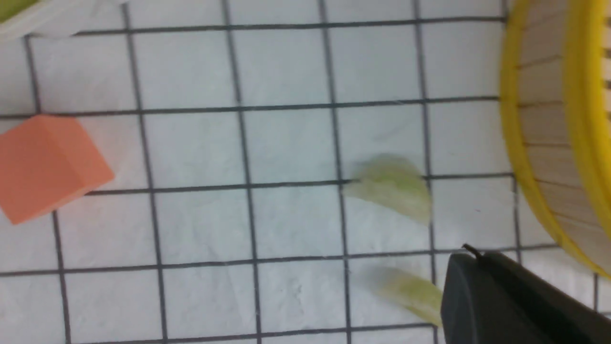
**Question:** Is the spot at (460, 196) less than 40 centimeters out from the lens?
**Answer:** yes

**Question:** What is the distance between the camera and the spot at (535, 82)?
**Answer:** about 20.1 centimeters

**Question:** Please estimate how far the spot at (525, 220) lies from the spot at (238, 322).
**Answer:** about 16.9 centimeters

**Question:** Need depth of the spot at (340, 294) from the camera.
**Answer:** about 23.8 centimeters

